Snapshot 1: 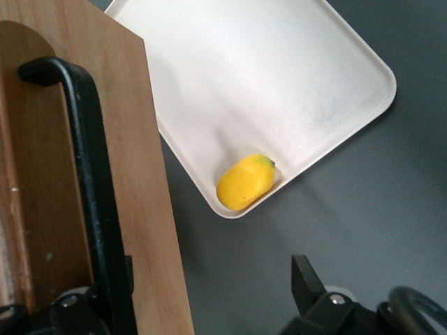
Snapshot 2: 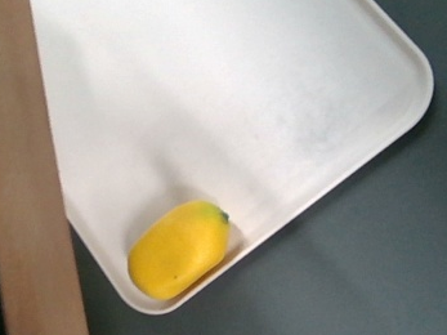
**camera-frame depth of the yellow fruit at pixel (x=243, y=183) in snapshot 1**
313mm

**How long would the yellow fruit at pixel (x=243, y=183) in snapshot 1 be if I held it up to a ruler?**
81mm

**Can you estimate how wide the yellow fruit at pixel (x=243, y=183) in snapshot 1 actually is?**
49mm

